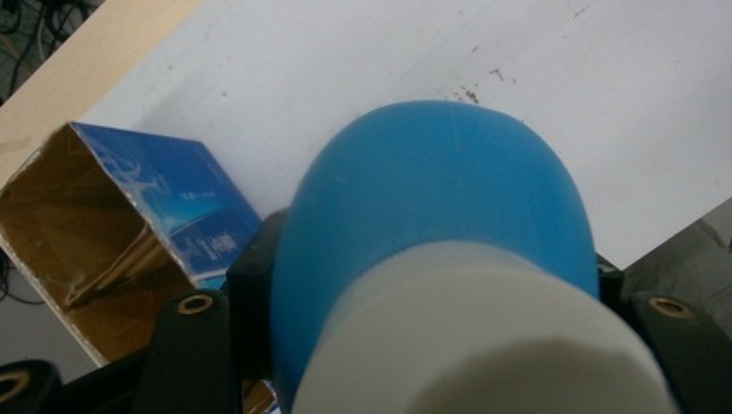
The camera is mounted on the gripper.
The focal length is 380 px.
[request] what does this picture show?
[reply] a close-up of a blue and white object in a black gripper over a white surface, with an open cardboard box beside it.
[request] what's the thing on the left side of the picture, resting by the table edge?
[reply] an open cardboard box
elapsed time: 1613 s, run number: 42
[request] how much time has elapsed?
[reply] 1613 s
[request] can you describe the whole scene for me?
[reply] a blue and white rounded object is held between black gripper parts, close to the camera. behind it is a white tabletop with a few small brown marks, and an open cardboard box with a blue printed side sits to the left. some dark cables show in the top left corner.
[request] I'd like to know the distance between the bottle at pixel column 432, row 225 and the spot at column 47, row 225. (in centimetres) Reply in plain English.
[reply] roughly 35.8 centimeters
